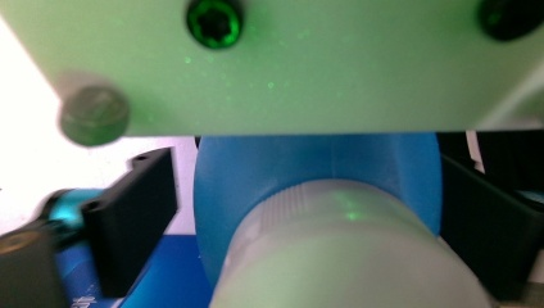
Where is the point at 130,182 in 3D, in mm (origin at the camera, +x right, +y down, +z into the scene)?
(-39, 8, 76)

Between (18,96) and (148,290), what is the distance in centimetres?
21.8

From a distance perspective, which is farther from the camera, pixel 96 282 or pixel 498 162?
pixel 498 162

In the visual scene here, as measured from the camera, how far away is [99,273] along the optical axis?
0.069m

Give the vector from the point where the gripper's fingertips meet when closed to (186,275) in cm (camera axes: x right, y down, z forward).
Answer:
(-8.4, 9.8, 12.7)

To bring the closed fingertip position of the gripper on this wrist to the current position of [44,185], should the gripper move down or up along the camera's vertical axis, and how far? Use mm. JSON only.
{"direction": "down", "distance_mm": 25}

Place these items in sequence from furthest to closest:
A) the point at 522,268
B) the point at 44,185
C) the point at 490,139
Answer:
the point at 490,139 > the point at 44,185 > the point at 522,268

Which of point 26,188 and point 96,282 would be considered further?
point 26,188

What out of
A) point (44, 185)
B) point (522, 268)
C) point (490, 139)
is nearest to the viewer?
point (522, 268)

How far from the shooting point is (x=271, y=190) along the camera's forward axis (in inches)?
2.70

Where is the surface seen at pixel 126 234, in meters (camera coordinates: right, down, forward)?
(-0.038, 0.021, 0.073)

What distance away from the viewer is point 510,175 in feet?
1.126

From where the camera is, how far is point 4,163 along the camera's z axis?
0.920 feet

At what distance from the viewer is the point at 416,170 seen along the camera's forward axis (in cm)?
7.4

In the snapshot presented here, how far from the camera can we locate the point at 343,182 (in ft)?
0.217

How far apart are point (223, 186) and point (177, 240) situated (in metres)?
0.244

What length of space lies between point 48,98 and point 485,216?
1.094ft

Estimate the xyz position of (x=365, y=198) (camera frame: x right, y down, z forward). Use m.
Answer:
(0.020, 0.010, 0.060)

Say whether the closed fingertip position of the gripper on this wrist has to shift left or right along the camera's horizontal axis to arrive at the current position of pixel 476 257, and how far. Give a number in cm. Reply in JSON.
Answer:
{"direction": "right", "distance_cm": 4.7}

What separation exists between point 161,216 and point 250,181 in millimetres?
40

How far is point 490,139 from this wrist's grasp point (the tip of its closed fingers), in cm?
34.3

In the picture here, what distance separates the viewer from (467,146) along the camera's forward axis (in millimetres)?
350

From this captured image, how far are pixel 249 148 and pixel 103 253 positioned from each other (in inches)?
1.73

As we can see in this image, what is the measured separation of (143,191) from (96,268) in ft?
0.073

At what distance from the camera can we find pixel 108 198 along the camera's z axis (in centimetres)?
6.9

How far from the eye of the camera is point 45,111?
0.865 feet

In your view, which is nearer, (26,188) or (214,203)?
(214,203)
